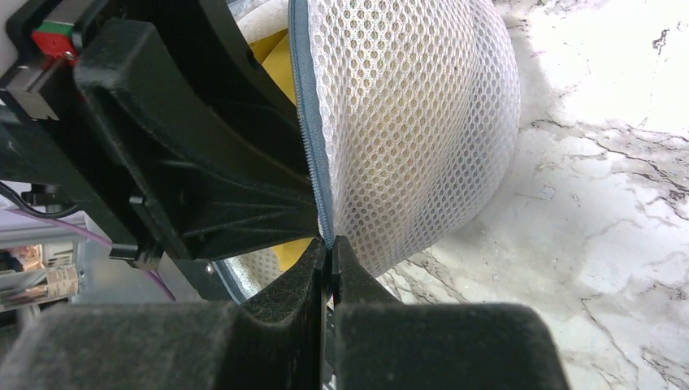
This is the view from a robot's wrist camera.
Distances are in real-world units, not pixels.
Point (573, 332) lies at a distance from point (594, 202) of about 7.1cm.
In the real scene, point (655, 28) and point (335, 282) are separated by 19.1cm, point to point.
Checking point (335, 282) against point (340, 127), the farther from the camera turns out to be point (340, 127).
The 3D distance between point (635, 149) and point (340, 127) comes to 15.0cm.
